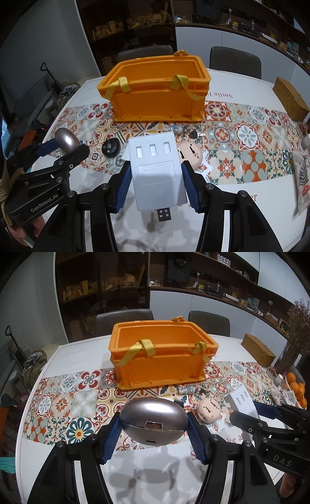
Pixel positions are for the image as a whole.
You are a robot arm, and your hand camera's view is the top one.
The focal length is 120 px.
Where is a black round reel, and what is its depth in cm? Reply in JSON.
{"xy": [111, 148], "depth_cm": 30.1}
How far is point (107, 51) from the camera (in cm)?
108.3
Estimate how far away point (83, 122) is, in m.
0.425
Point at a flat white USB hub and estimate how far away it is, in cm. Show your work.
Location: (156, 170)
Edge pixels: (132, 175), (181, 167)
Span in pixels = sqrt((181 - 132)^2 + (175 - 167)^2) = 50 px
Real span ≈ 4.6 cm
Distance from the camera = focal length * real span / span in pixels = 120 * 4.6 / 50 = 11.0 cm
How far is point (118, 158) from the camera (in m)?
0.309
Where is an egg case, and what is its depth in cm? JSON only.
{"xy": [67, 140], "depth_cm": 11.8}
